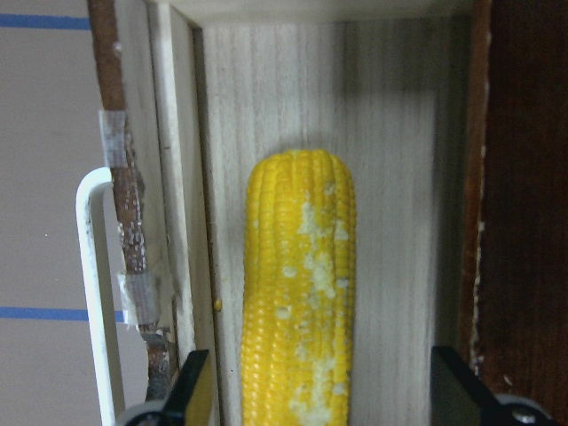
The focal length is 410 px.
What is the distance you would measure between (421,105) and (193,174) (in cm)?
12.3

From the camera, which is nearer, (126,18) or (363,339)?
(126,18)

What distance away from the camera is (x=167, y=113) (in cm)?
17.9

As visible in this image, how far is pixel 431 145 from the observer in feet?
0.721

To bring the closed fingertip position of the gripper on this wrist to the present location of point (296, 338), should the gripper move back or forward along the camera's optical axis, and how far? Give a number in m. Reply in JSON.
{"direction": "forward", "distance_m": 0.020}

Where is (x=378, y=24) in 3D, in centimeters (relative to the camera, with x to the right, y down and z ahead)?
(4.7, -9.7, 20.9)

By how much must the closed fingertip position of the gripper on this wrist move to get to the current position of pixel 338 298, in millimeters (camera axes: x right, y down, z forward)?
(11, -21, 21)

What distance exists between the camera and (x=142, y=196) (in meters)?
0.157

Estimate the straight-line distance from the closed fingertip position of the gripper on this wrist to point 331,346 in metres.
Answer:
0.023

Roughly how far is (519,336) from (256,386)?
0.110m

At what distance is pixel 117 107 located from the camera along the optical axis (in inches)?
5.79

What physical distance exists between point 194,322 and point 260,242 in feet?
0.166

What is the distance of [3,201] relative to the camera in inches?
13.67

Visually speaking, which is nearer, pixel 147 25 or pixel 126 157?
pixel 126 157

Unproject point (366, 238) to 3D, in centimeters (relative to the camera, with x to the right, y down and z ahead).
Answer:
(4.4, 1.3, 22.8)

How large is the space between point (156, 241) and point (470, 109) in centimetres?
12.8

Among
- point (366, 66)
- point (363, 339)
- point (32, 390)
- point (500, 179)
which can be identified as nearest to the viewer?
point (500, 179)

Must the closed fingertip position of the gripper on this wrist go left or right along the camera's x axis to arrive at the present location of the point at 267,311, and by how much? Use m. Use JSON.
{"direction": "left", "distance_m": 0.021}

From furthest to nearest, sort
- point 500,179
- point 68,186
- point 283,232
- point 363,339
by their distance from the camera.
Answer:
point 68,186 > point 363,339 > point 283,232 > point 500,179

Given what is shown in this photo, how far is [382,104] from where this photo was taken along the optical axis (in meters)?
0.216

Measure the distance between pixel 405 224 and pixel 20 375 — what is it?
36.5cm

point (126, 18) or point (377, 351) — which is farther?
point (377, 351)

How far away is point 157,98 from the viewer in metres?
0.177

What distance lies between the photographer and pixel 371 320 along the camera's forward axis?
23.6cm

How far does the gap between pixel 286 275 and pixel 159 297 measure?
0.053 m

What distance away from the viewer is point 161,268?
17.2 cm

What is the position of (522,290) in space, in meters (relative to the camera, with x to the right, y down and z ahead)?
(0.079, 0.026, 0.138)
